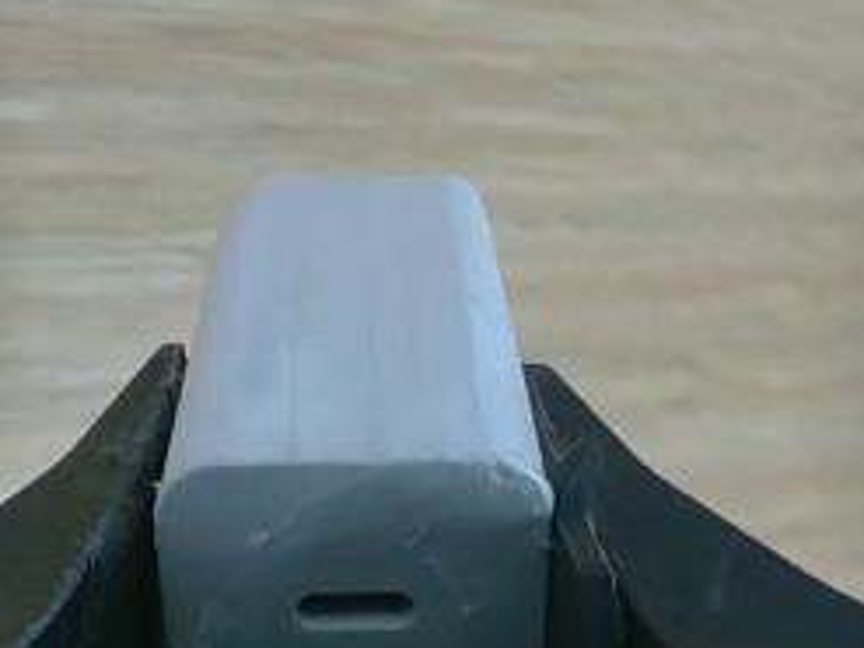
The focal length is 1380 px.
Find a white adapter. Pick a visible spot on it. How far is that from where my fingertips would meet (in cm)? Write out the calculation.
Where the fingertips would meet: pixel (357, 390), depth: about 14.9 cm
White adapter: pixel (358, 502), depth: about 9.8 cm
Ahead = object depth - fingertip depth = 9.8 - 14.9 = -5.1 cm
Right of the fingertips: about 0.1 cm
Down from the fingertips: about 0.2 cm
Straight-line distance = sqrt(ahead^2 + right^2 + down^2) = sqrt((-5.1)^2 + 0.1^2 + 0.2^2) = 5.1 cm
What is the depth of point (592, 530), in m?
0.096
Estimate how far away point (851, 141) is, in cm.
41.7
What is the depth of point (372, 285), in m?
0.123
